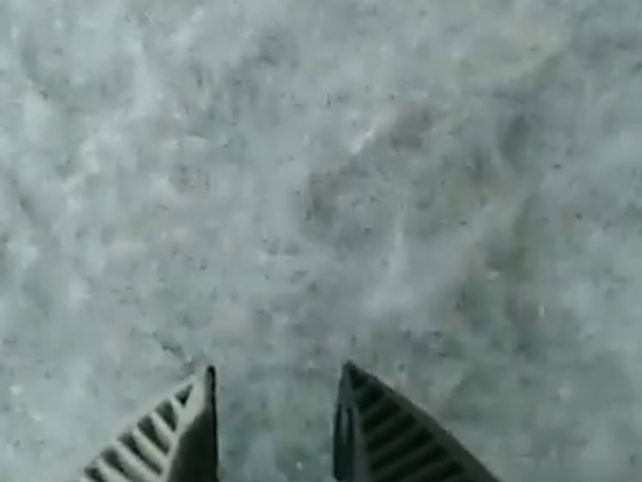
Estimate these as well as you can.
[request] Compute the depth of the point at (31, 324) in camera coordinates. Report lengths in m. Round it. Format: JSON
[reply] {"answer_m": 0.15}
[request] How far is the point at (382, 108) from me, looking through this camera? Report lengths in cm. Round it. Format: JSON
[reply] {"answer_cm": 16}
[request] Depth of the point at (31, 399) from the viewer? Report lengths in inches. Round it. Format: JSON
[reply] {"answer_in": 6}
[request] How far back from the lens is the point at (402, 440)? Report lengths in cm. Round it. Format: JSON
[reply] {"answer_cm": 11}
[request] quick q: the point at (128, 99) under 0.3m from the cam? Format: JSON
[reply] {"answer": true}
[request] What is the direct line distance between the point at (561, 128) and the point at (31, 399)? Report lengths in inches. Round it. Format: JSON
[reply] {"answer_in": 5}
